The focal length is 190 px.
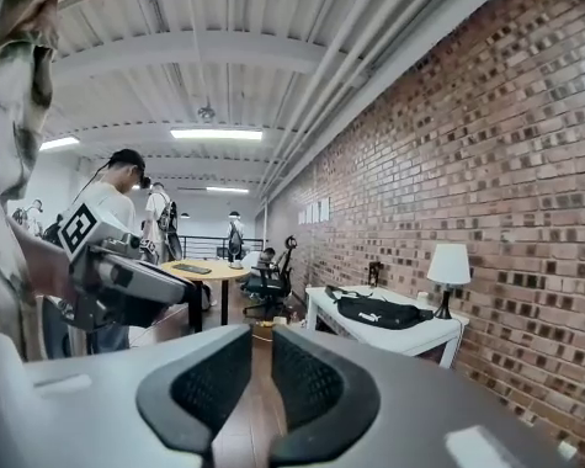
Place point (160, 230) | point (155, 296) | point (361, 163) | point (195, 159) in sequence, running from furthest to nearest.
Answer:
1. point (195, 159)
2. point (160, 230)
3. point (361, 163)
4. point (155, 296)

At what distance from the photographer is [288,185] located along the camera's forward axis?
4.20m

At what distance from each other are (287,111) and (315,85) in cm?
110.6

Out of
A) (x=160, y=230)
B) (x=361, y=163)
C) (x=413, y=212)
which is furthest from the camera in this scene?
(x=160, y=230)

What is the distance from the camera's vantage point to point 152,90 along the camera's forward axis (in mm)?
1687

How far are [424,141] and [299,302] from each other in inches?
105.47

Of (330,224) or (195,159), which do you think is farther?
(195,159)

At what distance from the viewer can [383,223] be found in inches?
55.78

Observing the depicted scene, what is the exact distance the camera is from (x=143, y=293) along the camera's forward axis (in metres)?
0.15

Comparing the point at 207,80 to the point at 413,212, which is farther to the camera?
the point at 207,80

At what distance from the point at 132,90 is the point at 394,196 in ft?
10.95

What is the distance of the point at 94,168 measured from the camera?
9.862 ft

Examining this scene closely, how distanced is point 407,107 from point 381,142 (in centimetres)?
34.8

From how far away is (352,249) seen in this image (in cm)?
178.6

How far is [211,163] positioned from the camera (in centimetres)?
412.8

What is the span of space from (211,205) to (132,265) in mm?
4963

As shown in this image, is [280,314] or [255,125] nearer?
[280,314]

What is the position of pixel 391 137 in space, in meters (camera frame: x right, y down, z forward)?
(0.783, -0.742, 1.312)

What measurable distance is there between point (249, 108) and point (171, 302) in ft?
9.81

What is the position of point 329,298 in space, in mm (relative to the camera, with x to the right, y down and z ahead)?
(227, 383, 1083)

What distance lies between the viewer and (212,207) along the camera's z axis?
4620 millimetres

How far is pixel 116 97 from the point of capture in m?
1.59

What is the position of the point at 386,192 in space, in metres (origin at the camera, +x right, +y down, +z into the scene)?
(0.733, -0.318, 1.395)
